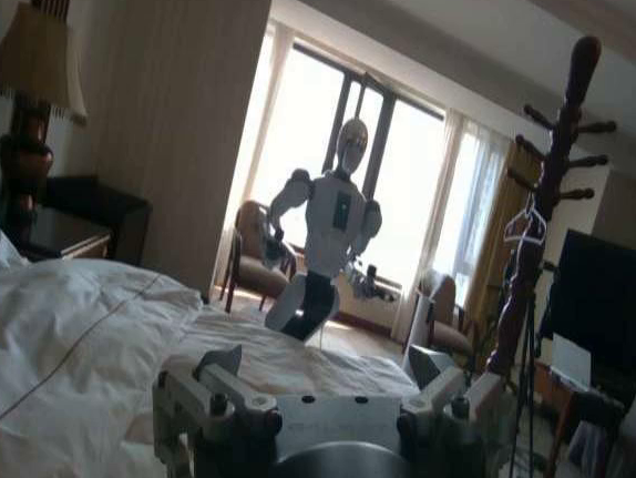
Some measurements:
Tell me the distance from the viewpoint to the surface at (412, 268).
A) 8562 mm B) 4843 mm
B
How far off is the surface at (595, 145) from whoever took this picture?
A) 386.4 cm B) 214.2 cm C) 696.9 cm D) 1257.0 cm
A
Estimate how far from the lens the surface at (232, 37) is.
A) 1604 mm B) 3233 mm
B
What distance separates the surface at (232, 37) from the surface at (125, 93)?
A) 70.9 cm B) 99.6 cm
B
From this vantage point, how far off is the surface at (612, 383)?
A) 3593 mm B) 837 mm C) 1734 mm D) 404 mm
A
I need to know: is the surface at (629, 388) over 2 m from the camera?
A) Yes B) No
A
